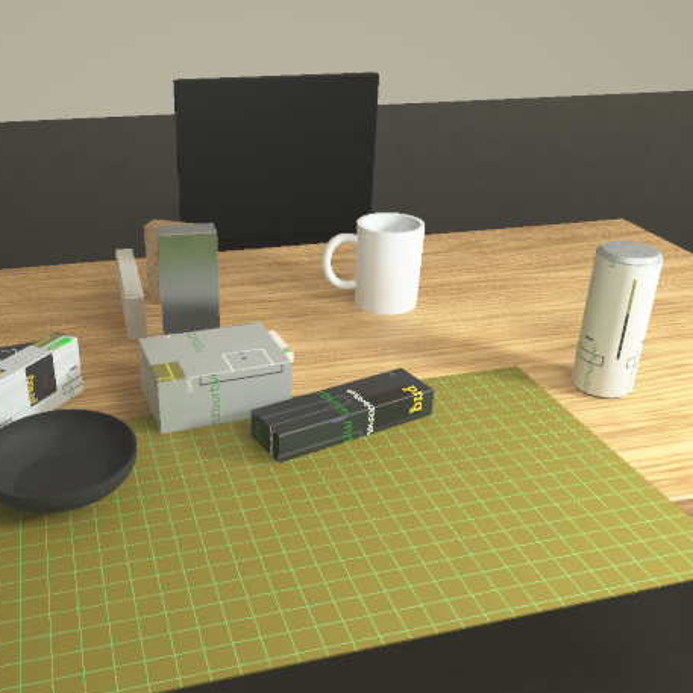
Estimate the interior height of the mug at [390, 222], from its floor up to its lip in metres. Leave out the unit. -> 0.084
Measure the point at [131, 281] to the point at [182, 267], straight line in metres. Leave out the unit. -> 0.129
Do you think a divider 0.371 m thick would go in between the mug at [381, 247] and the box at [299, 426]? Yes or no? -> No
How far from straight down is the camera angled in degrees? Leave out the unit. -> 64
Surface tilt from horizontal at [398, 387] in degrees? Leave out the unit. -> 0
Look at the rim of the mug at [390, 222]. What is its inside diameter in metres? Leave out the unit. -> 0.063
